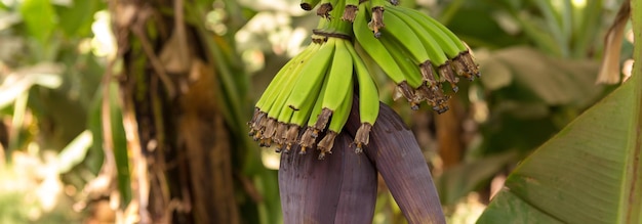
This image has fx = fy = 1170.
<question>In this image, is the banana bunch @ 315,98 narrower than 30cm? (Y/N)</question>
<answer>Y</answer>
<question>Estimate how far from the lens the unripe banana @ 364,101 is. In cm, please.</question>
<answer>124.5cm</answer>
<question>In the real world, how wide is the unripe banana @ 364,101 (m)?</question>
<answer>0.021m</answer>
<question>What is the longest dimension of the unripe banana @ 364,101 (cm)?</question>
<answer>11.0cm</answer>
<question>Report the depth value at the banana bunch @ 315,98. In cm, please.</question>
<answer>126.7cm</answer>
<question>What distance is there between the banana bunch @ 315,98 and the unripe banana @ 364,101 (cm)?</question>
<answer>5.7cm</answer>
